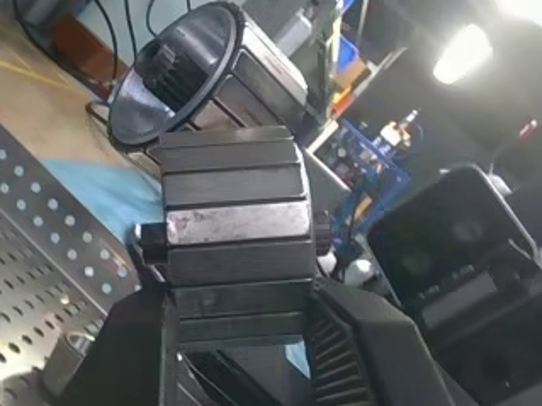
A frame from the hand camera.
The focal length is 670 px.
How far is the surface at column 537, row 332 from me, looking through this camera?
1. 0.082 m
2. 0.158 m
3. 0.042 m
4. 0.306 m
2.
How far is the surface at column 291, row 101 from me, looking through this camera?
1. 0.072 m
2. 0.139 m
2.
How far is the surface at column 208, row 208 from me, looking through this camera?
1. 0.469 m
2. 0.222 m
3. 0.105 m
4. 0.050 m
3.
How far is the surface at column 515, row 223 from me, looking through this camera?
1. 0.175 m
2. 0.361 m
1.
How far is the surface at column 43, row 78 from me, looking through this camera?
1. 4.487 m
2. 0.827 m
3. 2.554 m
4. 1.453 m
2.
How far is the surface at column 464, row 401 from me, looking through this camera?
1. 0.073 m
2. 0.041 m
1.
